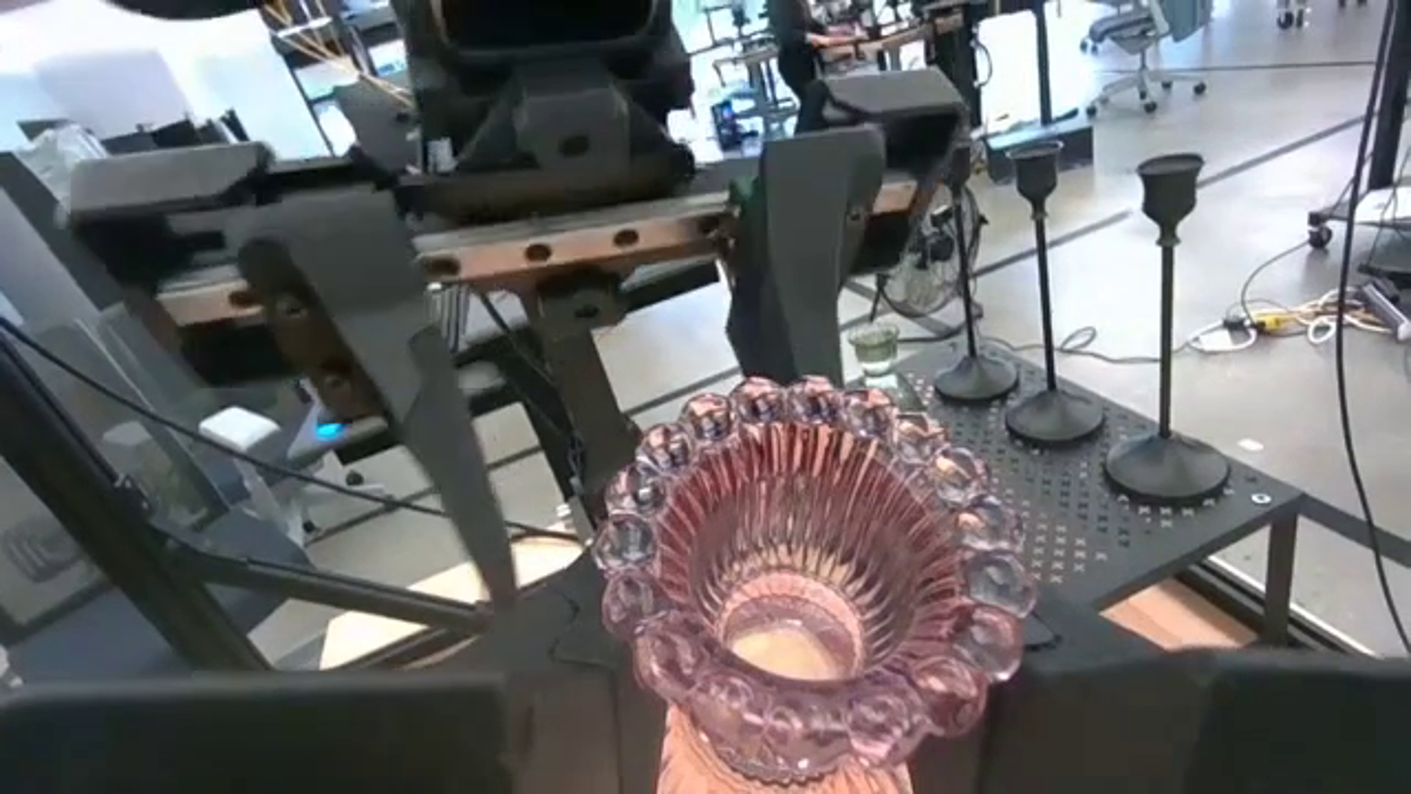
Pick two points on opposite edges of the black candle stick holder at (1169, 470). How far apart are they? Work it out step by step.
Physical span: about 20.6 cm
Edge pixels: (1167, 157), (1167, 503)
Span in pixels = 503 - 157 = 346 px
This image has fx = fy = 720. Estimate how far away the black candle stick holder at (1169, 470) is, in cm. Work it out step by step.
Depth = focal length * physical span / span in pixels = 720 * 20.6 / 346 = 42.9 cm
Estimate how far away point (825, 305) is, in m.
0.147
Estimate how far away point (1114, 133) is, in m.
4.278
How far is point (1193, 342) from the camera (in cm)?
226.1
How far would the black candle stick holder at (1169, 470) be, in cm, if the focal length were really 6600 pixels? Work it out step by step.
Depth = focal length * physical span / span in pixels = 6600 * 20.6 / 346 = 392.9 cm
